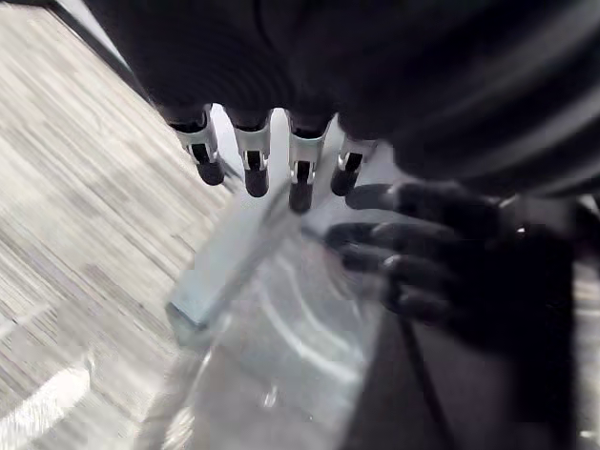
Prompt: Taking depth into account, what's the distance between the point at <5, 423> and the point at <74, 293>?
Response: 8.8 inches.

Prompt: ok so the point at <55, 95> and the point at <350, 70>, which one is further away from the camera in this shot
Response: The point at <55, 95>.

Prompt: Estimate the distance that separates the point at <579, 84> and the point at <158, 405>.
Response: 26.8 inches.

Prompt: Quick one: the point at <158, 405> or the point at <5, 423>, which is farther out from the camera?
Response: The point at <158, 405>.

